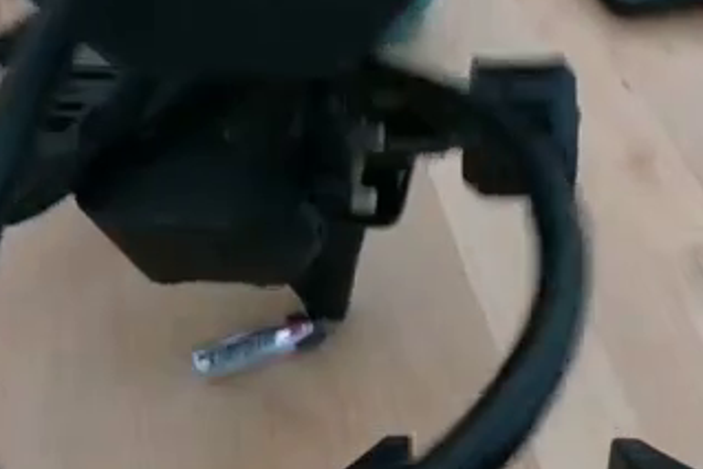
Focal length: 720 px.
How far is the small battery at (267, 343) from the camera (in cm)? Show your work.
True size: about 5.1 cm
Endpoints: (194, 368), (322, 326)
Apparent size = sqrt((322 - 194)^2 + (368 - 326)^2) = 135 px
Depth = focal length * true size / apparent size = 720 * 5.1 / 135 = 27.2 cm
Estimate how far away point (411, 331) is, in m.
0.29
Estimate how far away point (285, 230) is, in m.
0.16
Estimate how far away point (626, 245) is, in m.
0.34
